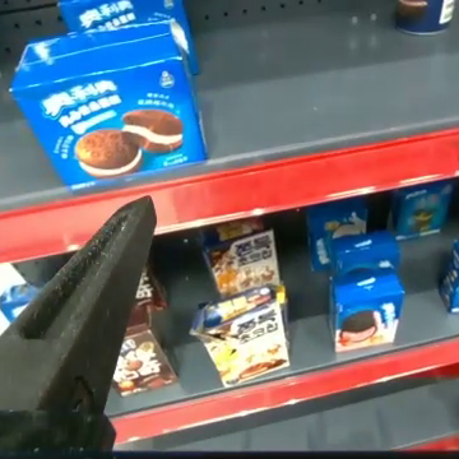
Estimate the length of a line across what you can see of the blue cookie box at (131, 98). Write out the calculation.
Actual size ~ 10.6 cm
Edges: (31, 122), (191, 84)
Apparent size = sqrt((191 - 31)**2 + (122 - 84)**2) = 164 px
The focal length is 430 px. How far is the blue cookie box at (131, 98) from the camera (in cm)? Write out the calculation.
Distance = focal length * actual size / apparent size = 430 * 10.6 / 164 = 27.8 cm
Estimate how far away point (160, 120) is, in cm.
29.3
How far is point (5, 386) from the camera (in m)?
0.07
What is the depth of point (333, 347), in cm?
66.8
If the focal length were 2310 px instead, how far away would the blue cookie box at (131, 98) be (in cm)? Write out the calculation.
Distance = focal length * actual size / apparent size = 2310 * 10.6 / 164 = 149.3 cm
